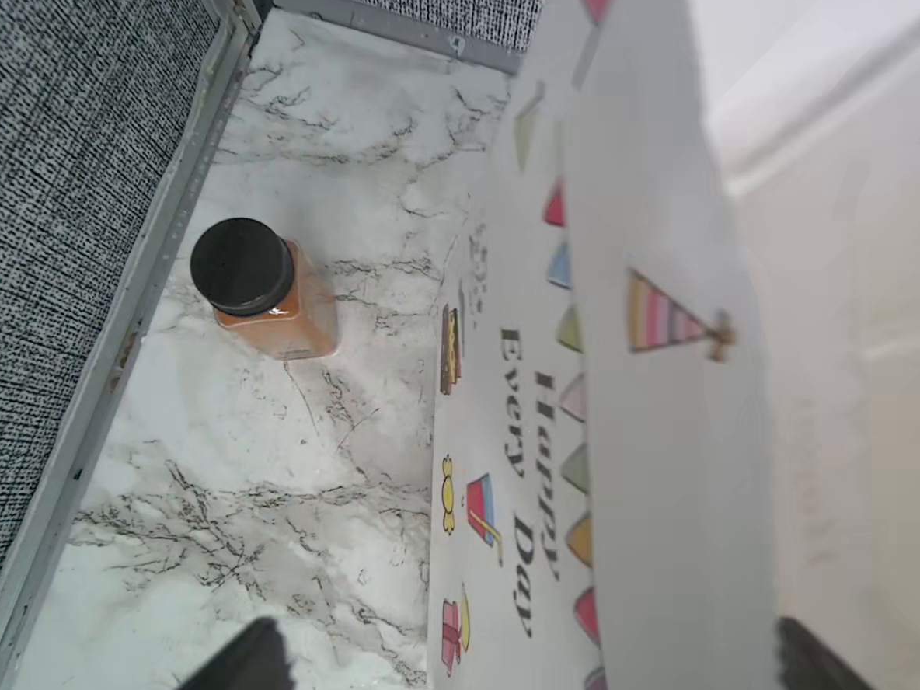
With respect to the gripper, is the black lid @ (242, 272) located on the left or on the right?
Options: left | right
left
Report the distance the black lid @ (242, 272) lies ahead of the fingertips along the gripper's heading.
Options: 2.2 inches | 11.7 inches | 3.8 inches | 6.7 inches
6.7 inches
